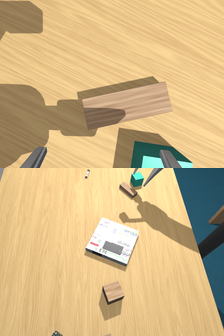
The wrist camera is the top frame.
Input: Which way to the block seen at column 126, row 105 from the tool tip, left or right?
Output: right
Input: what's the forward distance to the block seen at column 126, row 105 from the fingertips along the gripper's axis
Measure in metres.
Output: around 0.056 m
